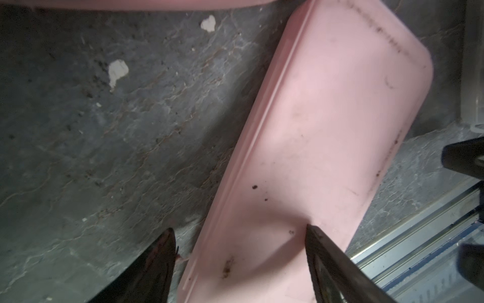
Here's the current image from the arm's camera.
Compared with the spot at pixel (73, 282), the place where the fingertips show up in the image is higher.
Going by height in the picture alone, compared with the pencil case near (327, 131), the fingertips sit lower.
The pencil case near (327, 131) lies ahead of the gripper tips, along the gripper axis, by 14 millimeters.
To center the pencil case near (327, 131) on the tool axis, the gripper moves 42 millimeters to the right and 57 millimeters up.
